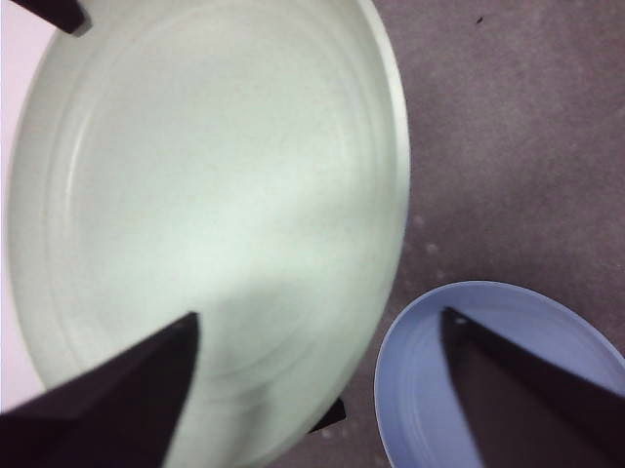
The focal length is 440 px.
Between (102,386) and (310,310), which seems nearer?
(102,386)

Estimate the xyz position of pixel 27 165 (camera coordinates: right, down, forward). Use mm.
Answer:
(-134, -32, 204)

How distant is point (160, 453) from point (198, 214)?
9.0cm

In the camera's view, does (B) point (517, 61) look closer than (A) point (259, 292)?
No

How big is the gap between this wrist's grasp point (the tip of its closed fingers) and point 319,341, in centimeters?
0.6

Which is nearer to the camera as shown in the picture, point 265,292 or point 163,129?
point 265,292

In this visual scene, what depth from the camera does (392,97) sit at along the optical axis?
11.7cm

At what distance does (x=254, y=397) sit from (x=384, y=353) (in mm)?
245

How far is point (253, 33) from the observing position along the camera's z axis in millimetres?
158

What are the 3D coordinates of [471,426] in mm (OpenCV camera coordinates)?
(38, 49, 112)

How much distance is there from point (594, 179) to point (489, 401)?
0.23 metres

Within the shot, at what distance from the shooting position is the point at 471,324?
0.12 meters

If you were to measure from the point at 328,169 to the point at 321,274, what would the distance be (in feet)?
0.11

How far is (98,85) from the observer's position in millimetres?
189

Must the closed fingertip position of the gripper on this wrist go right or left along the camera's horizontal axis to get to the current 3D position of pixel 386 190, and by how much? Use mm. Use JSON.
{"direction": "right", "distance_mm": 18}

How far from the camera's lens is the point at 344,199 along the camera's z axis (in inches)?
5.45

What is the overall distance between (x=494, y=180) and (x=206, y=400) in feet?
0.84

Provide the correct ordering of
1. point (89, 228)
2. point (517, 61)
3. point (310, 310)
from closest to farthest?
point (310, 310)
point (89, 228)
point (517, 61)

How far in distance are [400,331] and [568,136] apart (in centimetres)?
18.7

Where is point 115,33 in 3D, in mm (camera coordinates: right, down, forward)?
(-82, -81, 179)

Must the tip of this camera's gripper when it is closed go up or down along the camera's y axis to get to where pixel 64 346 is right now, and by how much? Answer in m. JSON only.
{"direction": "down", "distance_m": 0.022}

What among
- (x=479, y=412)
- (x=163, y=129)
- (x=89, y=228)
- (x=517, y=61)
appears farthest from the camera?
(x=517, y=61)

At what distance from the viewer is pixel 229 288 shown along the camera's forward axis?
0.527 feet

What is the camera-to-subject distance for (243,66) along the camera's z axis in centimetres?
16.1

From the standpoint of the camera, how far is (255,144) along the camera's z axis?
0.16 meters

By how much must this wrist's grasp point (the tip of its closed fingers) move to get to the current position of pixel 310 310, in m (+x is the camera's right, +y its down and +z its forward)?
(-0.003, -0.003, 0.008)

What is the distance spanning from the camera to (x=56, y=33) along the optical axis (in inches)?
7.11
